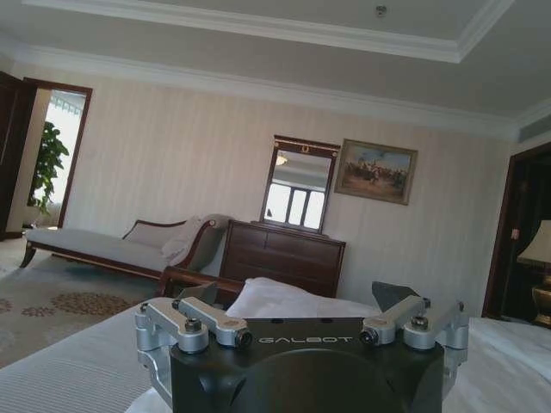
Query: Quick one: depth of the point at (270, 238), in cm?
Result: About 332.0cm
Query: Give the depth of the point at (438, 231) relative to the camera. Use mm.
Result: About 3623mm
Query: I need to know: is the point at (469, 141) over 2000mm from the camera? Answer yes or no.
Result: Yes
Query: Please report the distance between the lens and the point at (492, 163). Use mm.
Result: About 3600mm
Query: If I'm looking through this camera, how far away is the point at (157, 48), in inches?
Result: About 136.5in
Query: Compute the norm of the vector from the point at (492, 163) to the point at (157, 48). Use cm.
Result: About 370.4cm
